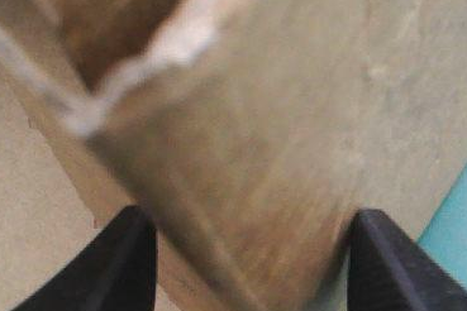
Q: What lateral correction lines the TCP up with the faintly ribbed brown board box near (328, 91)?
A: 1.0 centimetres to the right.
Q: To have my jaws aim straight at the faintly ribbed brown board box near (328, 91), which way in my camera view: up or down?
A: Up.
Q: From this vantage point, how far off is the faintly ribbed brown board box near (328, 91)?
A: Approx. 8.7 centimetres.
